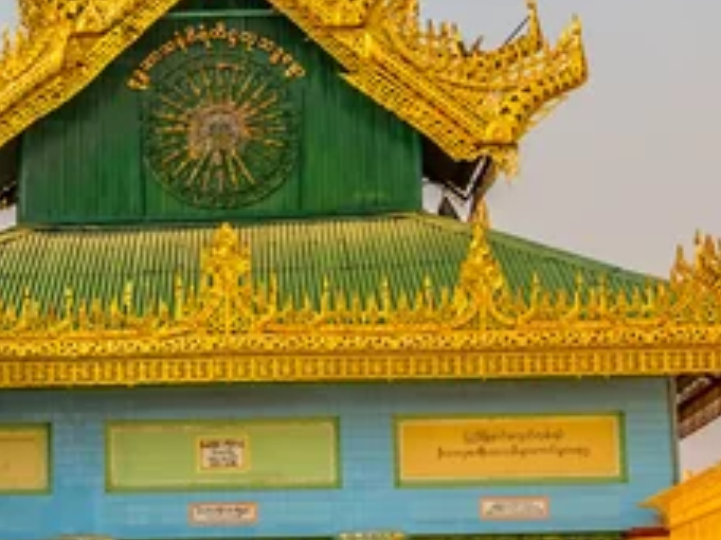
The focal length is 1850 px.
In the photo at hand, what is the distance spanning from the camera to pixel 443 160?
2583cm

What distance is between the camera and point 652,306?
71.1ft

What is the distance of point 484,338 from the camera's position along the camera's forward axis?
21076mm

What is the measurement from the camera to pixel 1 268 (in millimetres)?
22721

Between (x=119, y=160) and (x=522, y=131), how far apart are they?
5213mm

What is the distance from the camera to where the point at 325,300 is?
2116 cm

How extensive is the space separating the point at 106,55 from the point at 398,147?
4.01 metres

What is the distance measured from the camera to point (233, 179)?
24.1 m

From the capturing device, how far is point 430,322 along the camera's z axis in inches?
833

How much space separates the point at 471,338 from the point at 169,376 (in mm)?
3429

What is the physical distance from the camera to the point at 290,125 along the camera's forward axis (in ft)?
79.7

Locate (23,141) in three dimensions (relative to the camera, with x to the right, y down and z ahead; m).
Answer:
(-4.44, -1.71, 24.19)

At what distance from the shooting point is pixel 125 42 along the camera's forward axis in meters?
23.7

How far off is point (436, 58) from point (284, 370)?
5.36 metres

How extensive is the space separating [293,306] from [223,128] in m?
3.57

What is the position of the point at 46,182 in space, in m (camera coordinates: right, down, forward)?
(-4.13, -1.15, 24.11)

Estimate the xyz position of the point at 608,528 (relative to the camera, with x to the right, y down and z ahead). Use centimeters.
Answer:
(281, 295, 2142)

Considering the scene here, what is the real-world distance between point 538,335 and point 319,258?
311 centimetres
